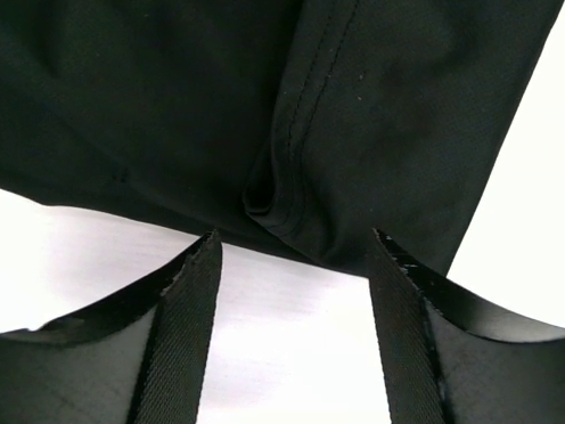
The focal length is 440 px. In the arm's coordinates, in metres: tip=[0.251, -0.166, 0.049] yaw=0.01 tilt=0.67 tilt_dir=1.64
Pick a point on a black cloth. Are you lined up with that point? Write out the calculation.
Black cloth: at (297, 81)
Where the gripper would land if lowered straight down: (297, 211)
Error right in the image ≈ 0.001 m
Error up in the image ≈ 0.050 m
Image right, in the arm's axes = (cos(yaw), sin(yaw)) = (cos(0.01), sin(0.01)) = (1.000, 0.010)
Image up, in the arm's axes = (-sin(yaw), cos(yaw)) = (-0.010, 1.000)
Move = error right * image right + error up * image up = 0.001 * (1.000, 0.010) + 0.050 * (-0.010, 1.000) = (0.001, 0.050) m
Goal = tip + move = (0.251, -0.166) + (0.001, 0.050) = (0.252, -0.116) m
Distance to move = sqrt(0.001^2 + 0.050^2) = 0.050 m
Lined up (within 0.02 m)? 0.050 >= 0.02, so no
